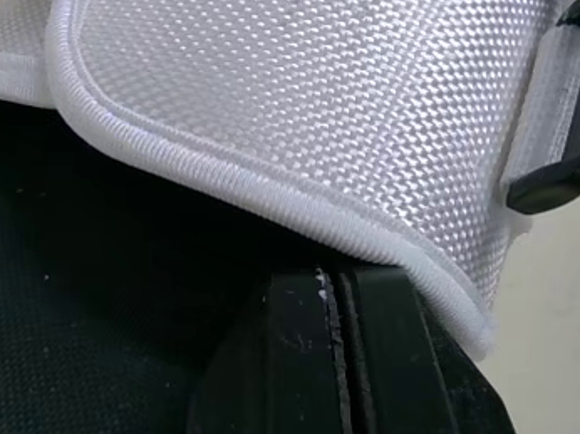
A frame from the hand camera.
**Question:** Tell me the distance from the viewpoint to the spot at x=138, y=359. Answer in mm.
**Answer:** 97

**Question:** Tell me the distance from the viewpoint to the spot at x=262, y=10. Answer in mm.
**Answer:** 94

**Question:** Tell me the distance from the viewpoint to the spot at x=517, y=84. Answer in mm.
**Answer:** 102

**Question:** Tell me the distance from the viewpoint to the spot at x=319, y=7. Answer in mm.
**Answer:** 94

**Question:** Tell me the distance from the viewpoint to the spot at x=341, y=181. Answer in mm.
**Answer:** 85

**Question:** Tell me the distance from the viewpoint to the spot at x=393, y=190. Answer in mm.
**Answer:** 87

